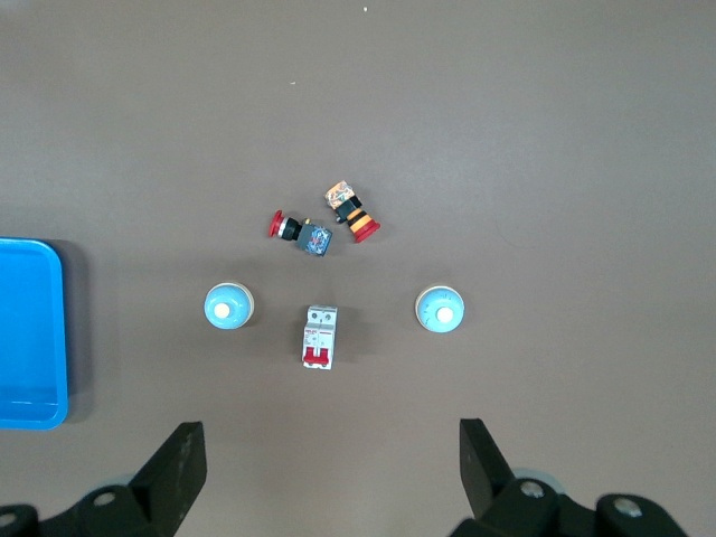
How far away along the pointing direction is the breaker @ x=319, y=338 from the gripper fingertips? [millimetres]
=> 365
Looking at the image, is the breaker @ x=319, y=338 situated on the gripper's left or right?
=> left
